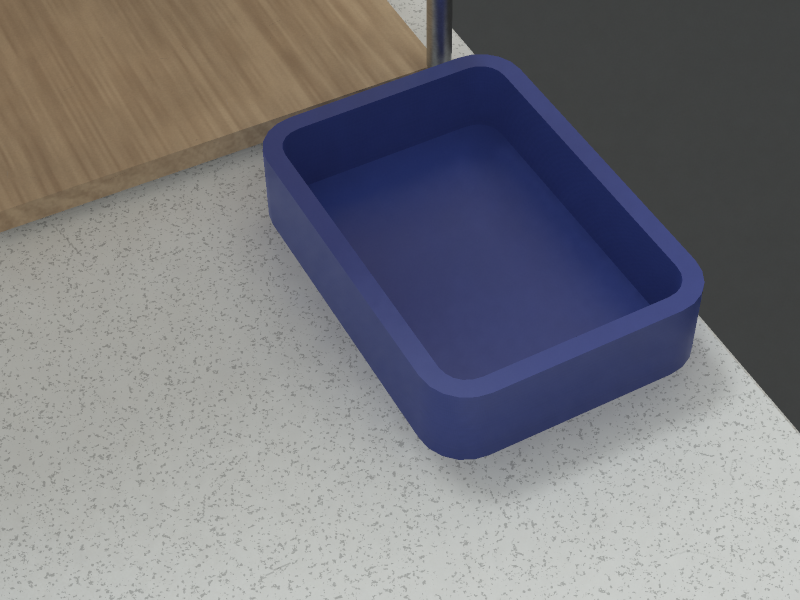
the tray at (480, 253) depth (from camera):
56.6cm
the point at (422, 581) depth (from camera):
47.9cm
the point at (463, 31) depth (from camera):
169.5cm
